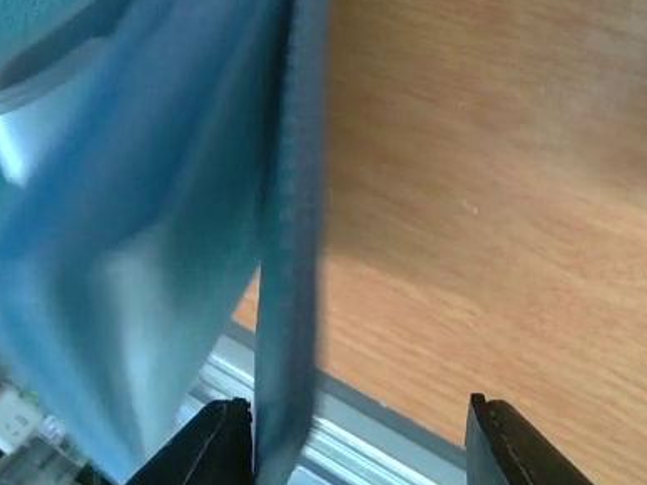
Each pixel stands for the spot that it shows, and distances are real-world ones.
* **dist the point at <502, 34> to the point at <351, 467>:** 0.23 meters
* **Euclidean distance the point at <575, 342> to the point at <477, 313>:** 0.02 meters
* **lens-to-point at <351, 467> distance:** 0.28 meters
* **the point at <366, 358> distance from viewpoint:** 0.20 meters
